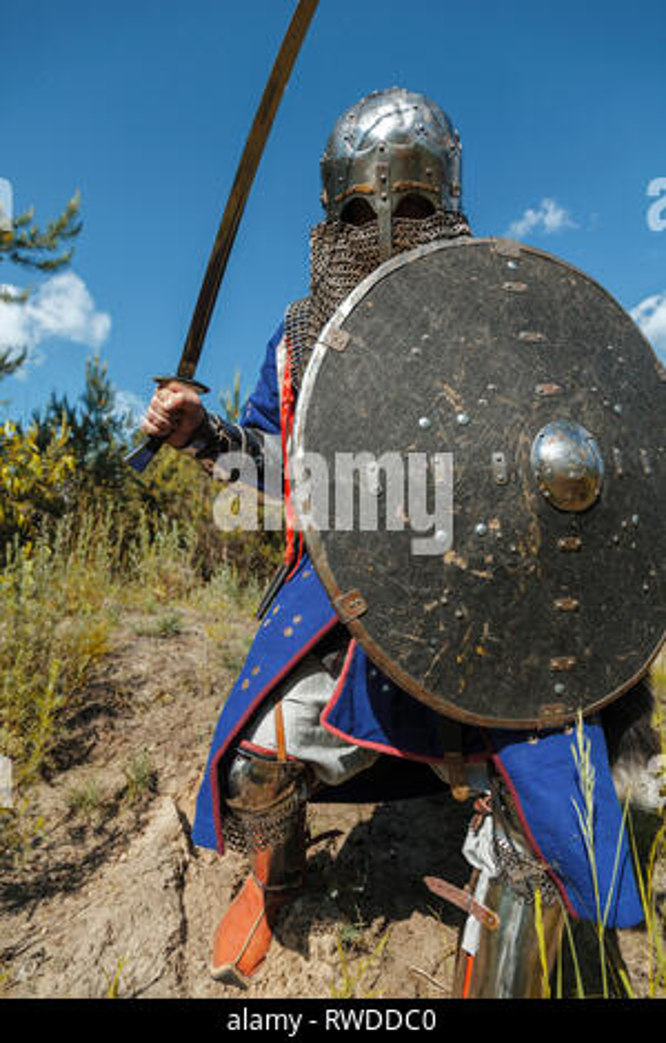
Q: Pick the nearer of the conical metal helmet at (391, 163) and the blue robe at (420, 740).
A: The blue robe.
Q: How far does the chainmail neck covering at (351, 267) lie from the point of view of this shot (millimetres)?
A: 1333 mm.
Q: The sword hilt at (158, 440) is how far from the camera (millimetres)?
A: 1284 mm.
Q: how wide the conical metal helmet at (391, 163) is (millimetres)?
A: 235 mm.
